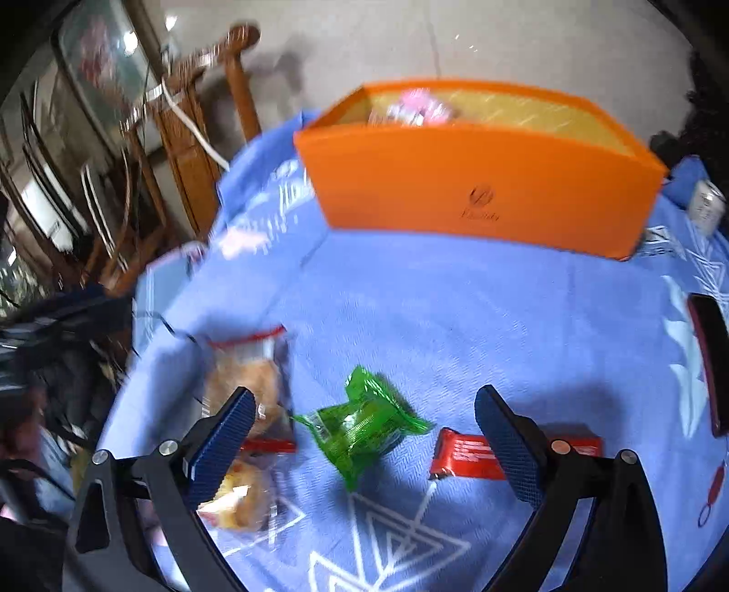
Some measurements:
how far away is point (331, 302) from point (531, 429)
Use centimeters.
19.9 cm
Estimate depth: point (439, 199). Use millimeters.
227 mm
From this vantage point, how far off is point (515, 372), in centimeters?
17.7 cm
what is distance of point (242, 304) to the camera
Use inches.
10.8 in
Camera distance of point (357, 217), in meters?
0.278 m
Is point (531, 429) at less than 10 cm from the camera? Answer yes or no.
Yes
